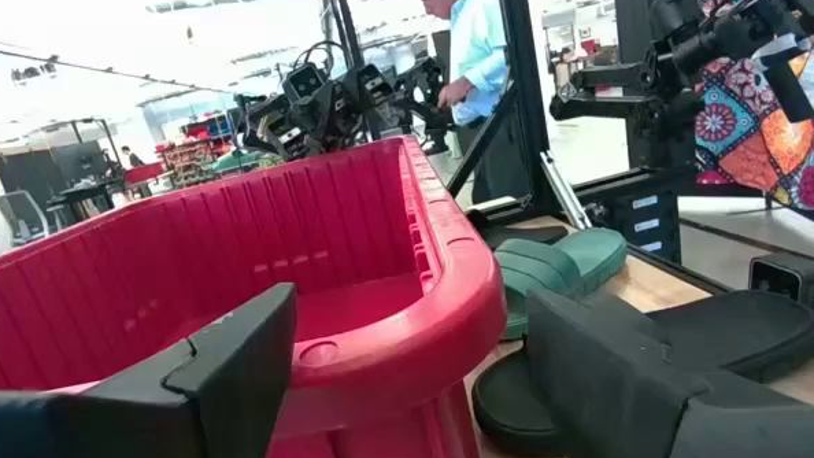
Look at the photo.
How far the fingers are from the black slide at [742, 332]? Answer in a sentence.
Measured from the fingertips, the black slide at [742, 332] is 371 millimeters away.

